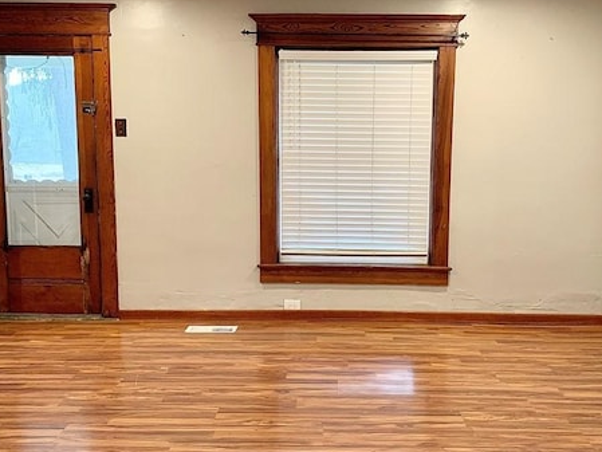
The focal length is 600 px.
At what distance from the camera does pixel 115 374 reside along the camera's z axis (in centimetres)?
358

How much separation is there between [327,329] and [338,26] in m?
2.20

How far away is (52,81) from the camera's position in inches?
177

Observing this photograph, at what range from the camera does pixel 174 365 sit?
12.2 feet

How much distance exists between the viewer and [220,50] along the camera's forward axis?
441 cm

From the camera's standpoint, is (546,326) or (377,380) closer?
(377,380)

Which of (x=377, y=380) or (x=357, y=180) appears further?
(x=357, y=180)

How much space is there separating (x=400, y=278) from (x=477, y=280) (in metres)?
0.60

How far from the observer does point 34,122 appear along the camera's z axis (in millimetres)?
4547

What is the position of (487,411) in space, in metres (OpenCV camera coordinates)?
(0.96, 0.95, 3.06)

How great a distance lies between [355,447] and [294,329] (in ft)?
5.78

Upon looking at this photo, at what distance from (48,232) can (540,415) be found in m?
3.66

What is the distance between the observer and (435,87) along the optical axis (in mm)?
4348

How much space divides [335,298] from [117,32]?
2.55 m

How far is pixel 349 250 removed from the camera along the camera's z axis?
4.60m

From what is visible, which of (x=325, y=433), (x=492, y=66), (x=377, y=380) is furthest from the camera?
(x=492, y=66)

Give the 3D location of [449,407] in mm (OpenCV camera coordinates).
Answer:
(778, 944, 3107)

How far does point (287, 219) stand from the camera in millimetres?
4604

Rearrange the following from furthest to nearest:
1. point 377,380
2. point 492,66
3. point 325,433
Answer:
1. point 492,66
2. point 377,380
3. point 325,433

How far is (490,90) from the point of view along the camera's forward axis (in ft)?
14.2

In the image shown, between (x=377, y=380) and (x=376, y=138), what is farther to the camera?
(x=376, y=138)

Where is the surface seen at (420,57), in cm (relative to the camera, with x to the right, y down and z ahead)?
(87, -123, 432)

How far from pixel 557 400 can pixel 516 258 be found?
4.93ft
